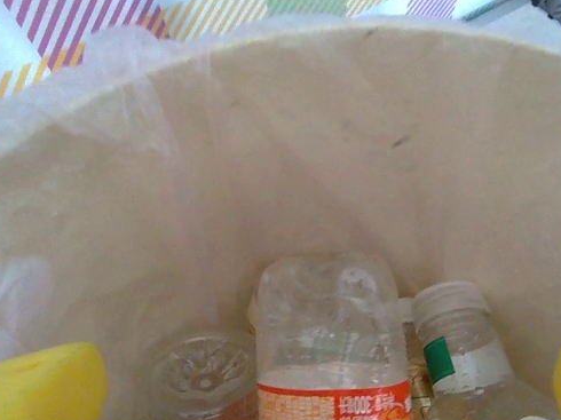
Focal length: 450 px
In the end effector's frame, what displacement reaches the bin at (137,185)? A rough figure will do.
Left by 6 centimetres, up by 2 centimetres, forward by 6 centimetres
Is the white cap at (442,298) beyond where the jaws end up after a 8 centimetres advance along their pointing direction? (Y/N)
Y
Which way is the white cap at (442,298) from the gripper, left or right?
Right
